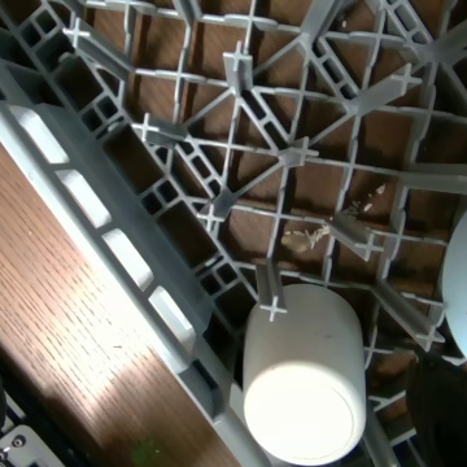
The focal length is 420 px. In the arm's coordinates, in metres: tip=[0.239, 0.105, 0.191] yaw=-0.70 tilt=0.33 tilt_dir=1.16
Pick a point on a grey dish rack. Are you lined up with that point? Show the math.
Grey dish rack: pixel (1, 56)
Where the gripper would land: (225, 244)
Gap right in the image ~ -0.132 m
Gap up in the image ~ 0.115 m
Image right, in the arm's axes = (cos(yaw), sin(yaw)) = (cos(-0.70), sin(-0.70)) = (0.765, -0.644)
Image up, in the arm's axes = (-sin(yaw), cos(yaw)) = (0.644, 0.765)
Move = gap right * image right + gap up * image up = -0.132 * (0.765, -0.644) + 0.115 * (0.644, 0.765) = (-0.027, 0.173) m
New position = tip + move = (0.239, 0.105) + (-0.027, 0.173) = (0.212, 0.278) m
Length of the move = sqrt((-0.027)**2 + 0.173**2) = 0.175 m
Lined up (within 0.02 m)? 0.175 >= 0.02, so no
